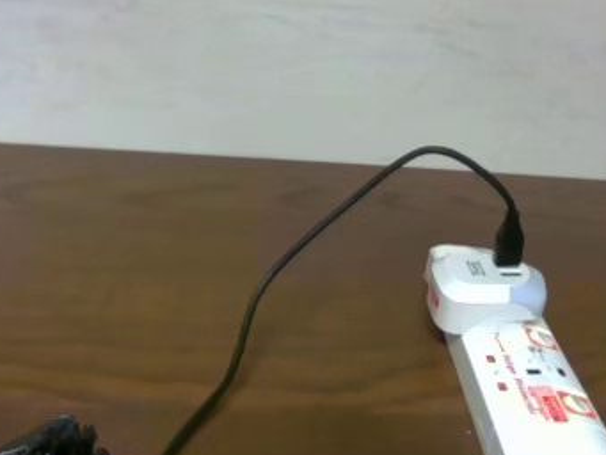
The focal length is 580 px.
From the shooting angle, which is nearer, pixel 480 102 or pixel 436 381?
pixel 436 381

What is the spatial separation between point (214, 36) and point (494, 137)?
0.304 m

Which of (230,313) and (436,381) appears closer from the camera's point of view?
(436,381)

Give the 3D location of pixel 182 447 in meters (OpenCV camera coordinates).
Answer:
(-0.060, 0.111, 0.292)

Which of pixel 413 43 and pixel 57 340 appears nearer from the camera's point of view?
pixel 57 340

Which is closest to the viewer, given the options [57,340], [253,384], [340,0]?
[253,384]

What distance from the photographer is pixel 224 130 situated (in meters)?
0.609

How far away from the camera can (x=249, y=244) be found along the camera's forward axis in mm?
467

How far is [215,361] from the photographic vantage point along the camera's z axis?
0.348 m

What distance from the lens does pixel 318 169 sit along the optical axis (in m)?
0.601

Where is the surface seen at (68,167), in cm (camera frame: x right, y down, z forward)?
(-22.1, -5.6, 58.0)

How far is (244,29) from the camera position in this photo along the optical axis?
563 millimetres

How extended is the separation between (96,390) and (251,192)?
262mm

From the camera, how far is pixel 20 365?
34.2cm

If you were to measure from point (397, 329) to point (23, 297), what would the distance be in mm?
247

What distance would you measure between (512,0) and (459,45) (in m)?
0.063

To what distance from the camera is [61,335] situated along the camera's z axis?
36.6 centimetres

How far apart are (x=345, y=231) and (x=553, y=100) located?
28.4 centimetres

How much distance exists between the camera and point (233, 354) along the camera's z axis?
0.354 meters

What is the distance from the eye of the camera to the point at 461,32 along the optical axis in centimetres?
56.0

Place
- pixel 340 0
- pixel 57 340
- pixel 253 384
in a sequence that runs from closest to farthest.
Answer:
pixel 253 384, pixel 57 340, pixel 340 0

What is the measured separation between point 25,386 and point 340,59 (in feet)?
1.312

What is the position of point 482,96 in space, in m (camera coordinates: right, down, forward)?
(0.187, -0.135, 0.588)
